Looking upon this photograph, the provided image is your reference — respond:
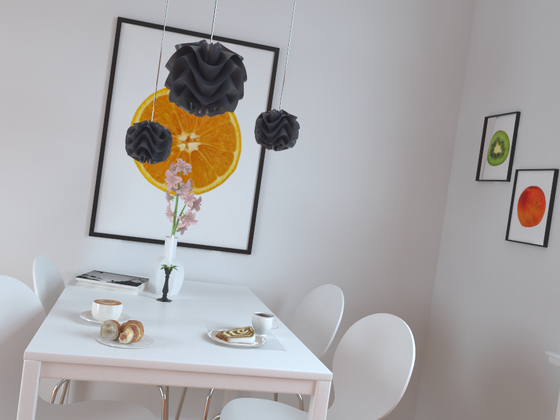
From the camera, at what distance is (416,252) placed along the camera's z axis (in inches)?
122

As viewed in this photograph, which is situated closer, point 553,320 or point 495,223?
point 553,320

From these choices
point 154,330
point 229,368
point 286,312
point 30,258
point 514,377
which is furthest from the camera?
point 286,312

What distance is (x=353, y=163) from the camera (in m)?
2.96

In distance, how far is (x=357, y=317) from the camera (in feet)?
9.92

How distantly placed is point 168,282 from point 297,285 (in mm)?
895

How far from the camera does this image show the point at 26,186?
2565 millimetres

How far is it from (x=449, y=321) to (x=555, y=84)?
1.26 metres

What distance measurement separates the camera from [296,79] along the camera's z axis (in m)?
2.86

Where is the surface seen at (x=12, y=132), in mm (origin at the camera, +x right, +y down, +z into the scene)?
(-1241, -361, 2538)

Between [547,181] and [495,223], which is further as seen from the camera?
[495,223]

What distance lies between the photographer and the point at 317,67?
2.88 metres

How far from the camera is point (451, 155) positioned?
310cm

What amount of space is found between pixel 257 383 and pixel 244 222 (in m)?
1.34

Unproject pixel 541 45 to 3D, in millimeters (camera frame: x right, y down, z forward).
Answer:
(1154, -726, 2531)

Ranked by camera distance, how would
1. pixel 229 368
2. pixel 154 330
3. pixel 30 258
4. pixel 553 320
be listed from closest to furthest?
1. pixel 229 368
2. pixel 154 330
3. pixel 553 320
4. pixel 30 258

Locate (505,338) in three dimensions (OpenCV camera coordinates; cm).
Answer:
(99, 56, 252)

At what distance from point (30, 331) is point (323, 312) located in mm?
1294

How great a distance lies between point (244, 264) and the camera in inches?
112

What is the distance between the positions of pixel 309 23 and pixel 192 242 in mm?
1259

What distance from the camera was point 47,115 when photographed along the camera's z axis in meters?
2.57

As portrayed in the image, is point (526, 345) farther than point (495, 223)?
No

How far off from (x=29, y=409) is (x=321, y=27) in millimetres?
2230
